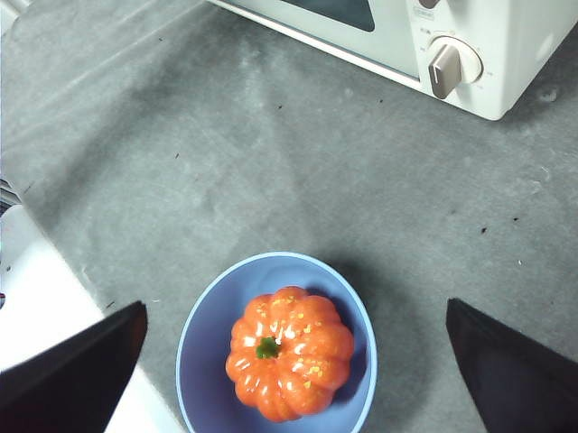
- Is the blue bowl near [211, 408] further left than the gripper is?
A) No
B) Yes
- B)
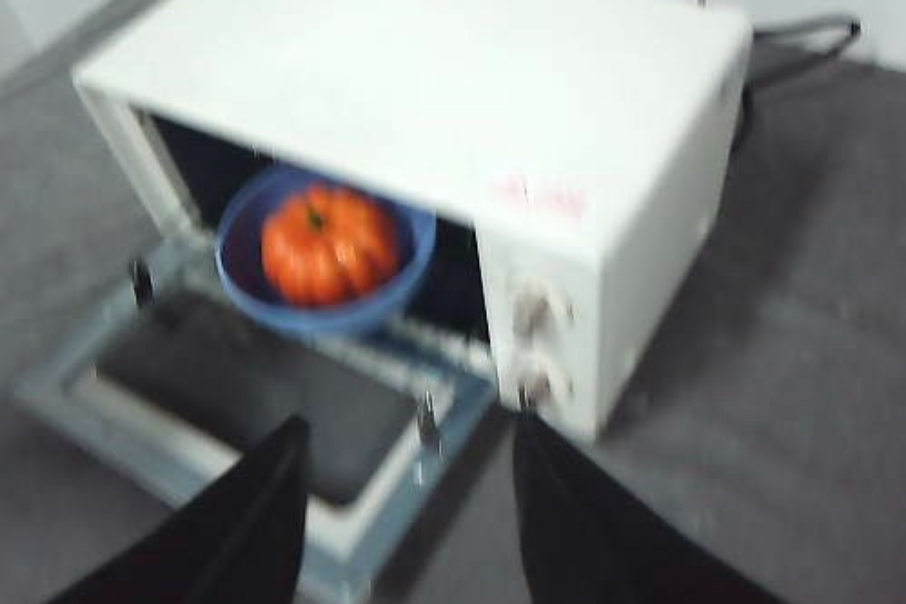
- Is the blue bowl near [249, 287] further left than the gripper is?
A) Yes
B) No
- A)
